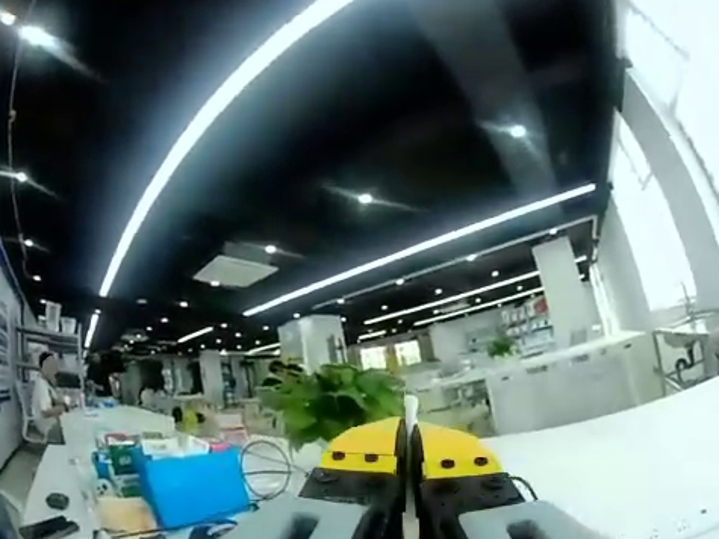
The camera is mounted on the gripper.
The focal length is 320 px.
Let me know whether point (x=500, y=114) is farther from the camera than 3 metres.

no

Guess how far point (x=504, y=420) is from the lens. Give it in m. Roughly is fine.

0.9 metres

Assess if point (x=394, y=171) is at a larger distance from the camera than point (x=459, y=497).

yes

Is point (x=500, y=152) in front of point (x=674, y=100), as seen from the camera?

no

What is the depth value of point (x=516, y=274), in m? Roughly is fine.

4.6 metres

